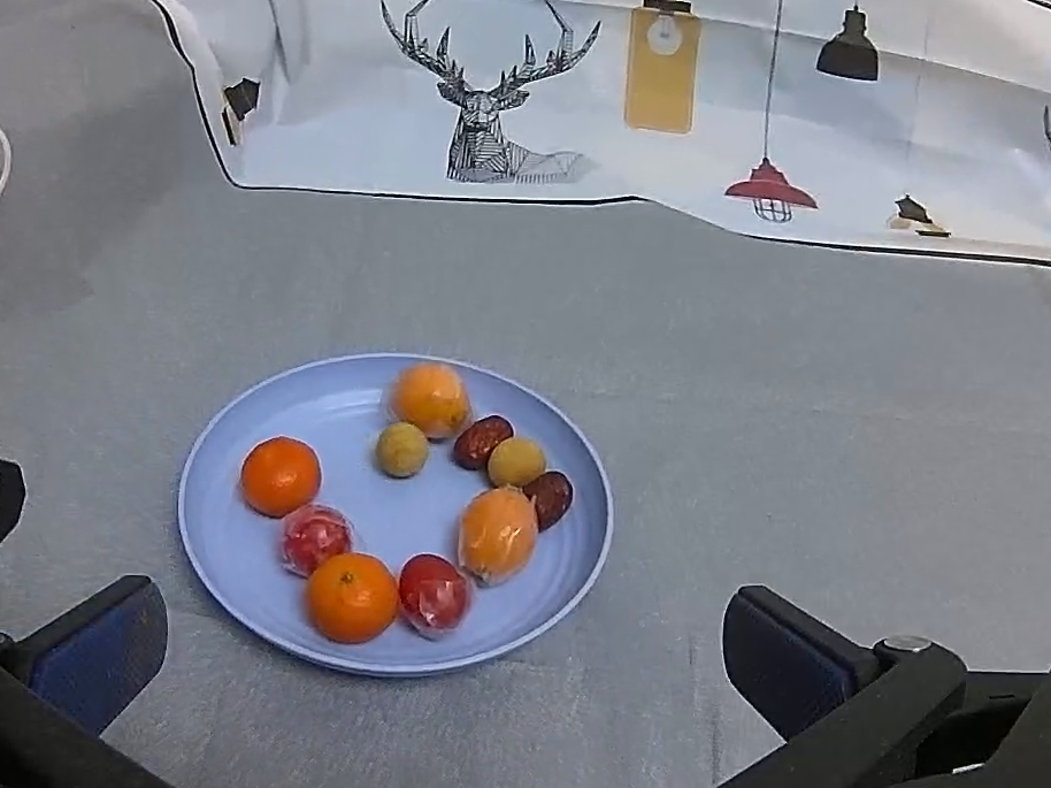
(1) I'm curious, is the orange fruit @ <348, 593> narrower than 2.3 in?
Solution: Yes.
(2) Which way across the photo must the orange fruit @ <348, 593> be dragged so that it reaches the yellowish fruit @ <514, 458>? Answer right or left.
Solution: Right.
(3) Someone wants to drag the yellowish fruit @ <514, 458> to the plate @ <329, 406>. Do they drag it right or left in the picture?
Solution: Left.
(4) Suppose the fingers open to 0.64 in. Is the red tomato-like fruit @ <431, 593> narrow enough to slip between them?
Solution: No.
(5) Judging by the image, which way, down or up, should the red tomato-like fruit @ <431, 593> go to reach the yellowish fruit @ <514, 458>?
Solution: Up.
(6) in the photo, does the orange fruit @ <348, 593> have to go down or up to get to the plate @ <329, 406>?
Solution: Up.
